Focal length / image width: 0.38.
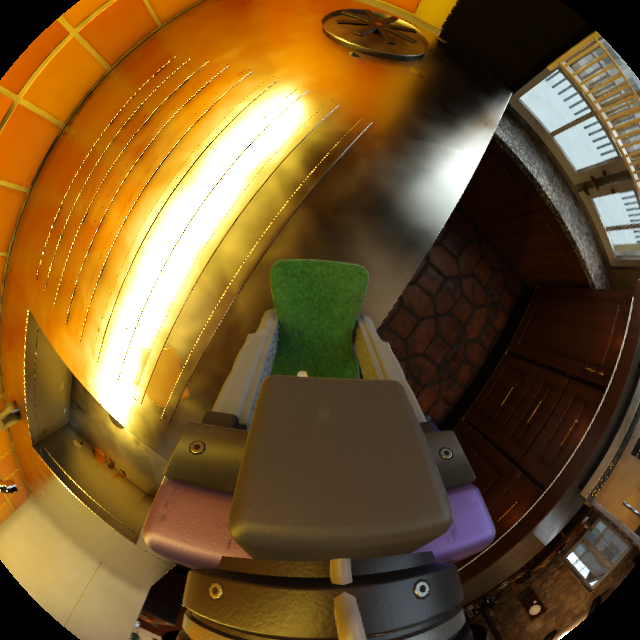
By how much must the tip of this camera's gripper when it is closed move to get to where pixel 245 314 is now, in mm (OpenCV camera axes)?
(-63, -7, 35)

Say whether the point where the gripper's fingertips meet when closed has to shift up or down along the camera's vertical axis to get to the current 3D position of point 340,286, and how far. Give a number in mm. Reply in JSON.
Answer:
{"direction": "up", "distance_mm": 23}

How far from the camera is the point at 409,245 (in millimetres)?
204

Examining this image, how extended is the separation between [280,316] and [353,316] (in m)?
0.046

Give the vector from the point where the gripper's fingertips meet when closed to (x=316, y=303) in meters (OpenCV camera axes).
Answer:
(-0.001, -0.012, -0.018)

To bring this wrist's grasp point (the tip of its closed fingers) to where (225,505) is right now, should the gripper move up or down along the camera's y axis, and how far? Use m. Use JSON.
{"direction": "down", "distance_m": 0.037}

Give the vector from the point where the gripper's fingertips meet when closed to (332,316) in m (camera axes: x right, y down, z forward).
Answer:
(0.010, -0.004, -0.017)

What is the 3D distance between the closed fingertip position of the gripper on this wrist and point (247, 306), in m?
0.072

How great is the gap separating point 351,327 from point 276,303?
4.9 cm

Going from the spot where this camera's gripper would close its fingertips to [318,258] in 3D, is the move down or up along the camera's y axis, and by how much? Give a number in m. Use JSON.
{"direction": "up", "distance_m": 0.054}

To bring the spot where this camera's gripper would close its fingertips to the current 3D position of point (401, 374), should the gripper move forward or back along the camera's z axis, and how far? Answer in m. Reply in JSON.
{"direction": "back", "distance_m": 0.063}

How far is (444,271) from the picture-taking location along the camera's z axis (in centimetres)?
120.1

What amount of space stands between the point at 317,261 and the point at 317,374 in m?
0.073

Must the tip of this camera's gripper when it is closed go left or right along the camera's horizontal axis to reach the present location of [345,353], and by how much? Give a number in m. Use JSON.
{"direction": "right", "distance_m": 0.018}

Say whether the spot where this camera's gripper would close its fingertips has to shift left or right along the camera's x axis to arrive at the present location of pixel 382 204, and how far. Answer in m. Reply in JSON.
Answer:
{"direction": "right", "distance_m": 0.059}

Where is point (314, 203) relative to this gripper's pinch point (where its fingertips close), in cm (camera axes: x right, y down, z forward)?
(-0.3, -10.4, 2.6)

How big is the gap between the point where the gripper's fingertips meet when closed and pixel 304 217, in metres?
0.096

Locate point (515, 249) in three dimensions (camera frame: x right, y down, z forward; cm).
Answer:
(113.2, -40.8, 103.2)

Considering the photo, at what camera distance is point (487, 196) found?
0.876 metres

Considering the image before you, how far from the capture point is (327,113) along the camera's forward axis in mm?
180
